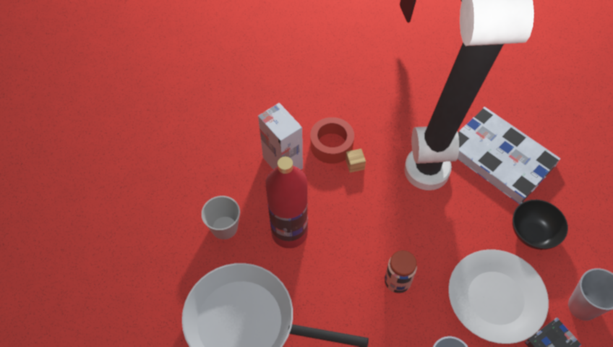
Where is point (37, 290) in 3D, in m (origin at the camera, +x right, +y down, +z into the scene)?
(-0.616, 0.269, 1.464)

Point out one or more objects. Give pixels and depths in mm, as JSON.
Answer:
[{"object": "cup", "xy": [221, 216], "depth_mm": 1553}]

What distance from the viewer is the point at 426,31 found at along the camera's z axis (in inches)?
73.71

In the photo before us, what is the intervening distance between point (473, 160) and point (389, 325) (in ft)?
1.552

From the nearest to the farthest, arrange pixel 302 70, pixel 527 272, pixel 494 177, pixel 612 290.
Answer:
1. pixel 612 290
2. pixel 527 272
3. pixel 494 177
4. pixel 302 70

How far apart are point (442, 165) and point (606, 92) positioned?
0.563 metres

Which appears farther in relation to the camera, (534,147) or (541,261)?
(534,147)

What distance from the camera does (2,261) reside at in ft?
4.930

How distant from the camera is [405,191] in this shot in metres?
1.595

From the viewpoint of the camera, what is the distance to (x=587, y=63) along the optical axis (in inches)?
71.13

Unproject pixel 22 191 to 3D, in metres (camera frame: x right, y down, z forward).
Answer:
(-0.711, 0.044, 1.600)

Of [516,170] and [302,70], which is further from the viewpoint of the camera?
[302,70]

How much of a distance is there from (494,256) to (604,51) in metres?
0.765

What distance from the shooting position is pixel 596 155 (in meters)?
1.648

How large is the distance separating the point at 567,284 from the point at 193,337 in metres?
0.851

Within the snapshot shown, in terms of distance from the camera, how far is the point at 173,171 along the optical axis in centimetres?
162.8

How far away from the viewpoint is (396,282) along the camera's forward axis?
55.14 inches

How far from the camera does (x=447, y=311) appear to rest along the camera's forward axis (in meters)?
1.434
